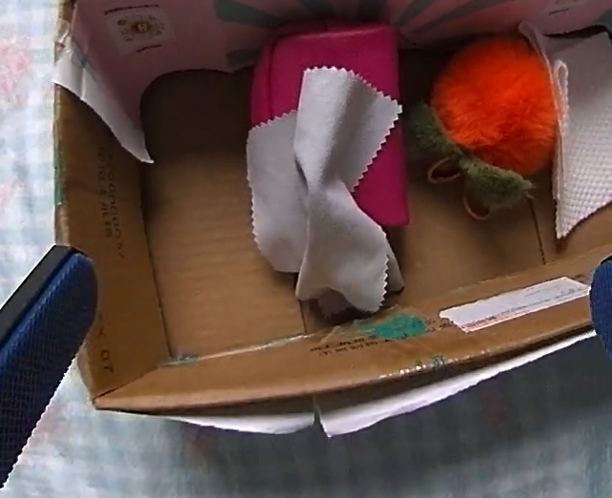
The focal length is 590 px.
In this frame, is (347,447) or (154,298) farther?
(347,447)

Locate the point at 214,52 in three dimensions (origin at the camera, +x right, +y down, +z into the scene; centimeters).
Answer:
(-4.8, -9.9, 28.8)

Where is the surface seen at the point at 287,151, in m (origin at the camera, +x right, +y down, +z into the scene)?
(-0.008, -0.044, 0.260)

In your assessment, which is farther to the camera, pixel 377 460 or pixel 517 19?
pixel 377 460

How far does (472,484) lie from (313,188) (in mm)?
202

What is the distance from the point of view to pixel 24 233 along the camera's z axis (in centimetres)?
31.4

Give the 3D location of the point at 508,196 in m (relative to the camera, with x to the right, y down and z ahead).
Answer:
(0.099, -0.023, 0.277)

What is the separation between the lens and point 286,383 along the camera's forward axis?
8.54 inches

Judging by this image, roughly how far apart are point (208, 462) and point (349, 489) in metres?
0.08

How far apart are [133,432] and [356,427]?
0.483 feet

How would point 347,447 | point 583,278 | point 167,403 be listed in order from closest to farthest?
point 167,403 → point 583,278 → point 347,447

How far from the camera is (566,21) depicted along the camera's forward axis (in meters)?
0.30

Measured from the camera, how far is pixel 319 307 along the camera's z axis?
308mm

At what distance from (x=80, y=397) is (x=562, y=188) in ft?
0.96

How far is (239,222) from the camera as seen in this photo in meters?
0.31

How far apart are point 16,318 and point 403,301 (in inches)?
9.77

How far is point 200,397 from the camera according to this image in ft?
0.70

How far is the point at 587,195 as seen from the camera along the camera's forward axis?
321 millimetres

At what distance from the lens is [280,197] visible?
0.27 m

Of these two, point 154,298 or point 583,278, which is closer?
point 583,278

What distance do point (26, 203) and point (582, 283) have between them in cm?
29.9

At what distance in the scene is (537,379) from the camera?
12.59 inches

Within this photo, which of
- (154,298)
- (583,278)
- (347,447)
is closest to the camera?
(583,278)
